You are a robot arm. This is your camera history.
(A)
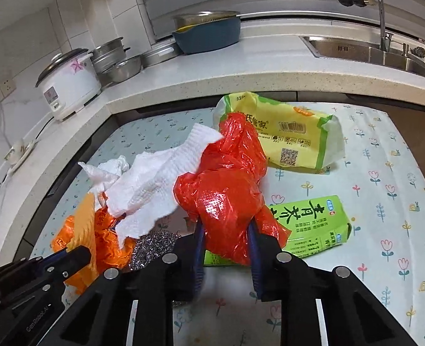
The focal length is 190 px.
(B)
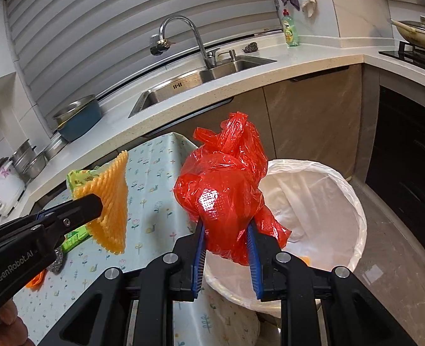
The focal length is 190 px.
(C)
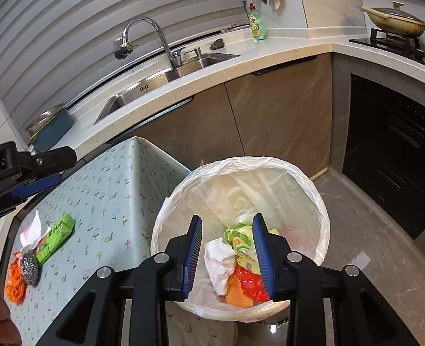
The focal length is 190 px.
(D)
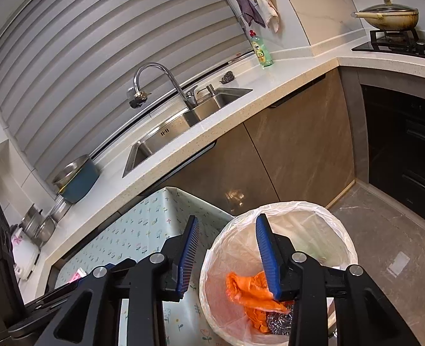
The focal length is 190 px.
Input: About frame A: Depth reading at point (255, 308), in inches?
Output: 5.4 in from the camera.
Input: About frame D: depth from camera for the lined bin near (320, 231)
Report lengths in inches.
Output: Depth: 11.7 in.
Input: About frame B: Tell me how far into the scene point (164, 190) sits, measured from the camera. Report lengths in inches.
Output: Approximately 14.0 in.
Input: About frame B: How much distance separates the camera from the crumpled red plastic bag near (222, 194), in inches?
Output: The depth is 4.3 in.
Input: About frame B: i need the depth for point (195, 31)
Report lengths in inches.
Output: Estimated at 30.0 in.
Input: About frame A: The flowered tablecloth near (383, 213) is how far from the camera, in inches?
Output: It's 5.9 in away.
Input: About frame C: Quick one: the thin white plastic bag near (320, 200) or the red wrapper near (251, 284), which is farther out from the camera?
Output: The red wrapper, it's more distant.
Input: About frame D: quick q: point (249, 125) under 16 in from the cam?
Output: No.
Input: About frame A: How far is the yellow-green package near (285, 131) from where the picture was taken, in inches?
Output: The camera is 8.7 in from the yellow-green package near (285, 131).
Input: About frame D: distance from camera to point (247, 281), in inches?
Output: Approximately 12.3 in.
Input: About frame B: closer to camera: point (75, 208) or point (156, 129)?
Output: Point (75, 208) is closer.
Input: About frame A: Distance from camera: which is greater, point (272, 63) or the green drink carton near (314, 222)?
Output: Point (272, 63) is the farther one.
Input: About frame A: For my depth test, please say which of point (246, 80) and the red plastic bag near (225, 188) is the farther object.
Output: Point (246, 80), I'd say.
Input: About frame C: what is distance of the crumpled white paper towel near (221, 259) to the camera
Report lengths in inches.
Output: It's about 14.3 in away.
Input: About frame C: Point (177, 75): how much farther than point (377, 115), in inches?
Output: Close to 13.9 in.
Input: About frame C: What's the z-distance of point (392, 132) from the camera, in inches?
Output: Looks like 19.7 in.
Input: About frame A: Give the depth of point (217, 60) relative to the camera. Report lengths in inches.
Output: Around 19.0 in.
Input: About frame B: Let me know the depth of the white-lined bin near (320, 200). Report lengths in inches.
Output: About 12.7 in.
